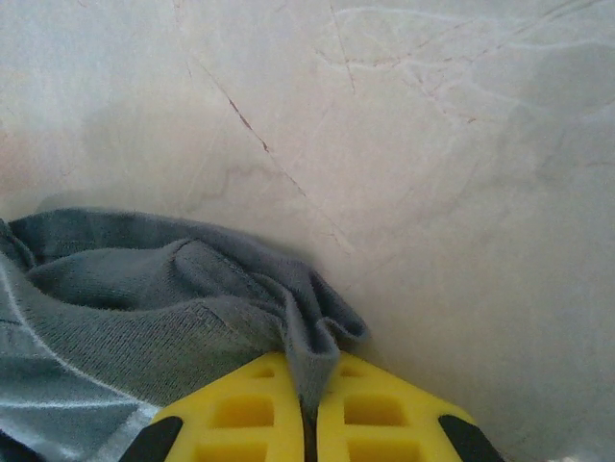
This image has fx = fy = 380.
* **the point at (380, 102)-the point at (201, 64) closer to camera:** The point at (380, 102).
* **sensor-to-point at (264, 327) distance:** 3.5 inches.
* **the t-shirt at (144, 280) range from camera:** 4.3 inches.
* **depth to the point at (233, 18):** 3.5 inches.
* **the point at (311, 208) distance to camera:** 3.5 inches.
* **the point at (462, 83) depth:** 2.5 inches.
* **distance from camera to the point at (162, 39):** 4.1 inches.
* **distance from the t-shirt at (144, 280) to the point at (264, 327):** 1.7 inches.
